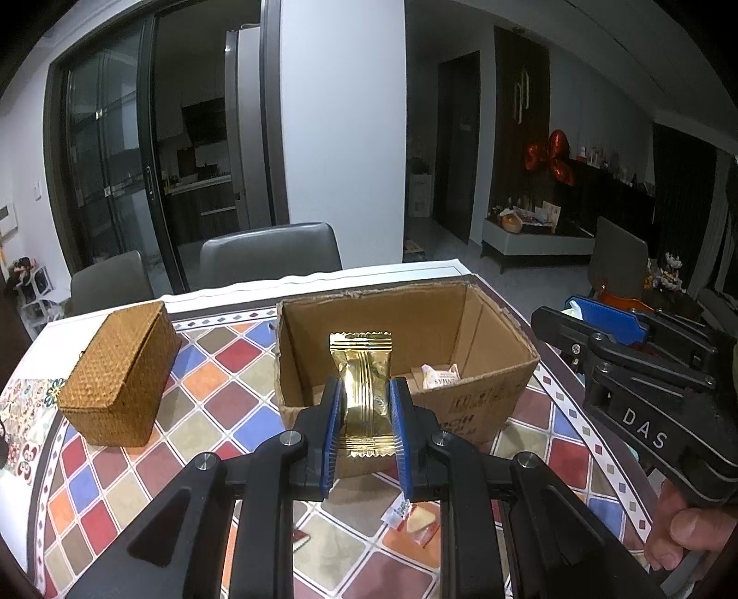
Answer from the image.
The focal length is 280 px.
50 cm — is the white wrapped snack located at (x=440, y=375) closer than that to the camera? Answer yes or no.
yes
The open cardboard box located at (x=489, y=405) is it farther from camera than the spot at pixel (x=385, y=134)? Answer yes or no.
no
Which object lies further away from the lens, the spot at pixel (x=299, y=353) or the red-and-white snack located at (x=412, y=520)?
Looks like the spot at pixel (x=299, y=353).
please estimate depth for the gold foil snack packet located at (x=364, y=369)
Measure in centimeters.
Approximately 12.4 cm.
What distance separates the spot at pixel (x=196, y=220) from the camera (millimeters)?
That's 2805 mm.
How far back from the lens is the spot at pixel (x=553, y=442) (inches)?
The spot at pixel (x=553, y=442) sits about 11.4 in away.
